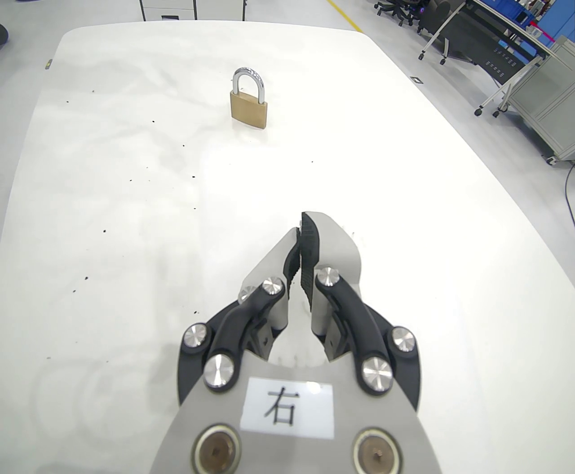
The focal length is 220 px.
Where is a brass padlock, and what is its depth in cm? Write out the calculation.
Location: (248, 109)
Edge pixels: (248, 68), (248, 124)
Span in the image = 124 - 68 = 56 px
Actual span ≈ 6.0 cm
Distance = focal length · actual span / span in the image = 220 · 6.0 / 56 = 23.6 cm
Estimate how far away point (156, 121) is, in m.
0.24
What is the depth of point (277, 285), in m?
0.08
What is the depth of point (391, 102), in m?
0.35
